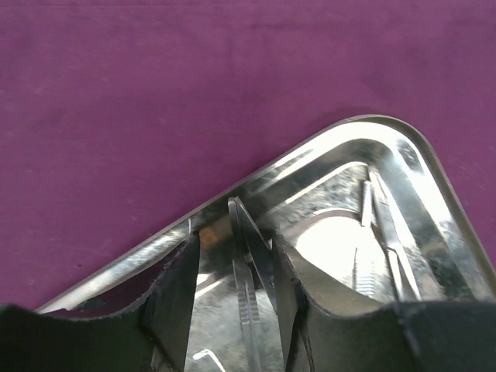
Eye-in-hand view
side shift to align with the cloth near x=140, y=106: Left: 0.044 m
remaining stroke from the fingertips to the small shiny rectangular steel tray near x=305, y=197: 0.015 m
the small shiny rectangular steel tray L/R of the gripper: Right
approach-axis distance from the gripper tips to the cloth: 0.042 m
